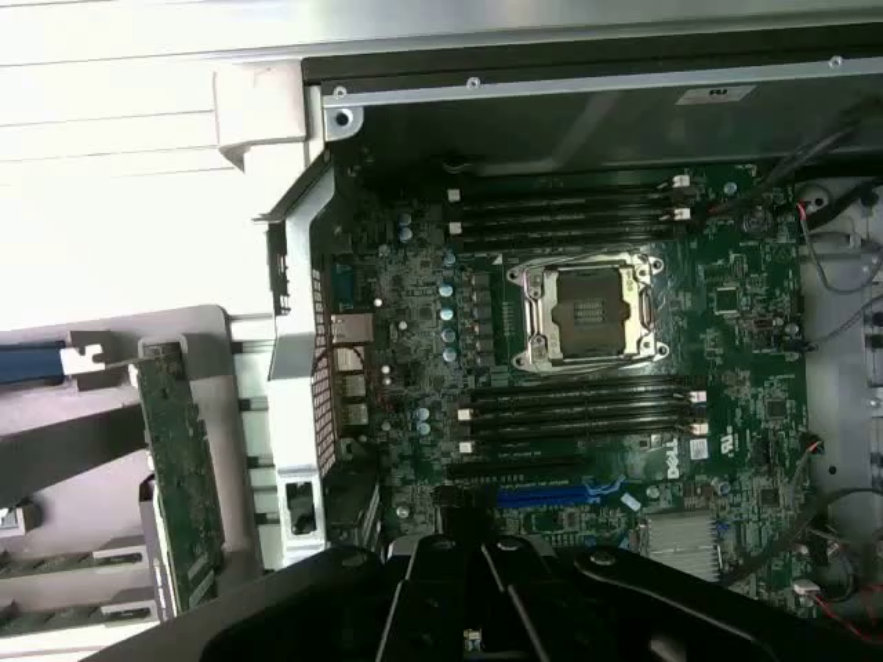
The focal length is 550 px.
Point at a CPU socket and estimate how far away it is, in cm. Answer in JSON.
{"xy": [587, 302], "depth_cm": 35.4}
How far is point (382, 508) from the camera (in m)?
0.36
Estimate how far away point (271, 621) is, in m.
0.08
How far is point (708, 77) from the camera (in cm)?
22.0
